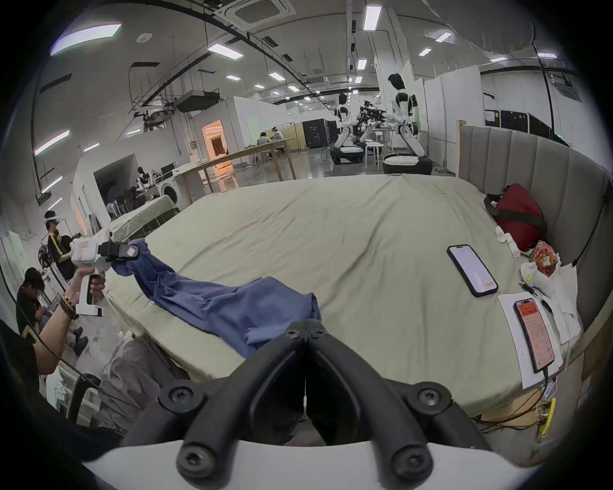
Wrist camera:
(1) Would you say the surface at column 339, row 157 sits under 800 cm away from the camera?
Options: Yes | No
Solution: Yes
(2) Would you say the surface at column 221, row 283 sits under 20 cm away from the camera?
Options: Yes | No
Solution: No
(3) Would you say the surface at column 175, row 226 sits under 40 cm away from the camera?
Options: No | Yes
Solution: No
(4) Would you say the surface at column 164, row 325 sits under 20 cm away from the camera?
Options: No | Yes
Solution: No
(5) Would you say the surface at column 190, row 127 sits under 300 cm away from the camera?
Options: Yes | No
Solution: No
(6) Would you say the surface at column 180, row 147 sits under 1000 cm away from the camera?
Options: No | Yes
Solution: Yes
